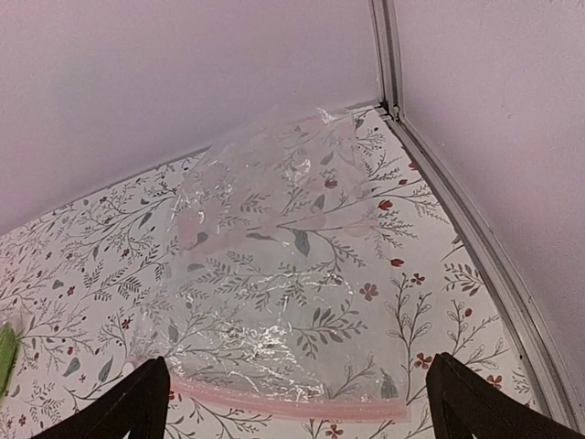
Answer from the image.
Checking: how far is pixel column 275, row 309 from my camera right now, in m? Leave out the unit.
0.278
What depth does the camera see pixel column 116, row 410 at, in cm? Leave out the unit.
6.2
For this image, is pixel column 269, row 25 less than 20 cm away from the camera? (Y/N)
N.
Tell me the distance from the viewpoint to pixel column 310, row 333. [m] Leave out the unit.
0.254
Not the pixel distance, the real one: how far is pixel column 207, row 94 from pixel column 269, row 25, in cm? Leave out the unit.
15.0
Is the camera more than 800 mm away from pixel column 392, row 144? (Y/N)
N.
